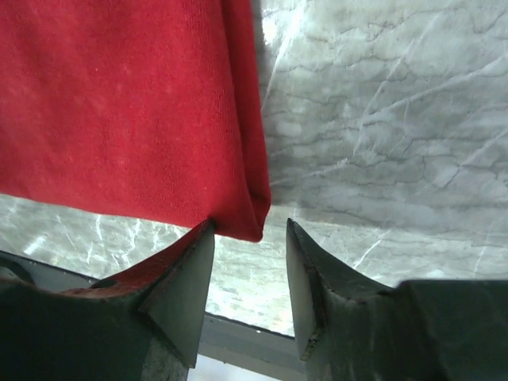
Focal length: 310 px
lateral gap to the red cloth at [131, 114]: 50 mm to the left
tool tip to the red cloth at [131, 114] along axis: 28 mm
